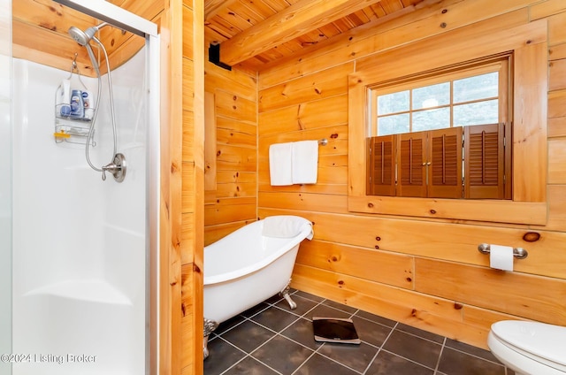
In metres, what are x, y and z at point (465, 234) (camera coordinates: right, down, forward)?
(1.19, 0.31, 1.59)

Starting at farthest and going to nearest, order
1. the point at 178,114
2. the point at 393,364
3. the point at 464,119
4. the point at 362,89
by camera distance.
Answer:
the point at 362,89 > the point at 464,119 > the point at 393,364 > the point at 178,114

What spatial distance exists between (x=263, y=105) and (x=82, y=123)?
162 centimetres

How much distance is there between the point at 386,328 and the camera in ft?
5.72

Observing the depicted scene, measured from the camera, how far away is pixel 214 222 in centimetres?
234

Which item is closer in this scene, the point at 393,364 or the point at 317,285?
the point at 393,364

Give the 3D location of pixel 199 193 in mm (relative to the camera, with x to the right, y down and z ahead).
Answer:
(-356, 24, 1039)

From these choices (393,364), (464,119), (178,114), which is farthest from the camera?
(464,119)

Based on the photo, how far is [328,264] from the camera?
86.7 inches

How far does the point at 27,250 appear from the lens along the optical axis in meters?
1.46

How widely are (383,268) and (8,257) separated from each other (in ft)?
6.86

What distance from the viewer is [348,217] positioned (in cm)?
210

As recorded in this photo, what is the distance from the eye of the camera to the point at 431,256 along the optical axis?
5.61 feet

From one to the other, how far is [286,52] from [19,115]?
2.08 metres

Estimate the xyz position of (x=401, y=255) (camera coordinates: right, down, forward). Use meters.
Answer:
(0.88, 0.51, 1.83)

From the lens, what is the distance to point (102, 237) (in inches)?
60.1

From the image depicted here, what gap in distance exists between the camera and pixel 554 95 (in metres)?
1.35

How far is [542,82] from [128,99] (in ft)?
7.37

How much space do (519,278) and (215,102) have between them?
103 inches

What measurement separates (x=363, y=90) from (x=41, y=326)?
8.64 ft

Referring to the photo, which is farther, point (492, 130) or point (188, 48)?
point (492, 130)

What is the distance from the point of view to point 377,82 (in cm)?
194

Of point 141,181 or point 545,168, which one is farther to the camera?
point 545,168
